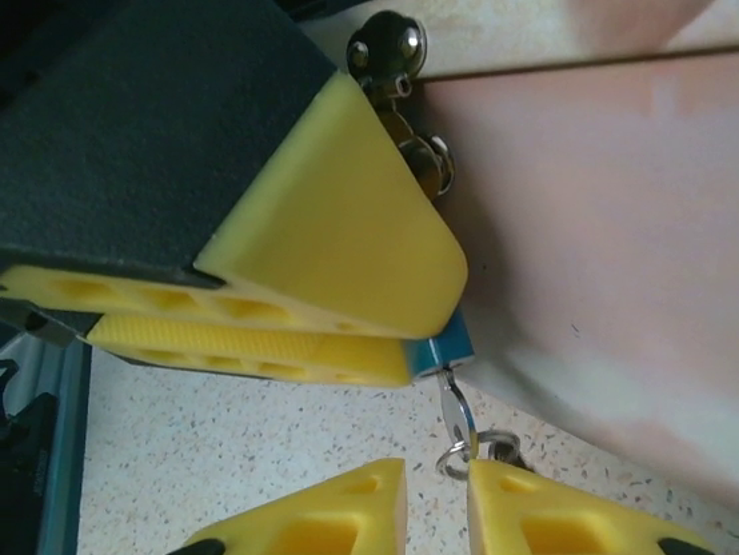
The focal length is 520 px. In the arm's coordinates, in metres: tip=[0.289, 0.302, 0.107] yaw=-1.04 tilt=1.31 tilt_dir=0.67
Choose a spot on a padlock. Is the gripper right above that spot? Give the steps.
Padlock: pixel (442, 348)
Where the gripper would land: (436, 484)
Gap right in the image: about 0.010 m
Gap up in the image: about 0.014 m
Image right, in the arm's axes = (cos(yaw), sin(yaw)) = (cos(-1.04), sin(-1.04)) = (0.506, -0.862)
Image up, in the arm's axes = (-sin(yaw), cos(yaw)) = (0.862, 0.506)
Move = gap right * image right + gap up * image up = 0.010 * (0.506, -0.862) + 0.014 * (0.862, 0.506) = (0.017, -0.002) m
Goal = tip + move = (0.289, 0.302) + (0.017, -0.002) = (0.306, 0.300) m
Length of the move = sqrt(0.017^2 + (-0.002)^2) = 0.017 m
Lined up (within 0.02 m)? 0.017 < 0.02, so yes
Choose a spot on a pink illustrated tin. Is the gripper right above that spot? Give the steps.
Pink illustrated tin: pixel (667, 231)
Where the gripper would land: (436, 484)
Gap right in the image: about 0.049 m
Gap up in the image: about 0.014 m
Image right, in the arm's axes = (cos(yaw), sin(yaw)) = (cos(-1.04), sin(-1.04)) = (0.506, -0.862)
Image up, in the arm's axes = (-sin(yaw), cos(yaw)) = (0.862, 0.506)
Move = gap right * image right + gap up * image up = 0.049 * (0.506, -0.862) + 0.014 * (0.862, 0.506) = (0.037, -0.035) m
Goal = tip + move = (0.289, 0.302) + (0.037, -0.035) = (0.326, 0.267) m
Length of the move = sqrt(0.037^2 + (-0.035)^2) = 0.051 m
Lined up (within 0.02 m)? 0.051 >= 0.02, so no
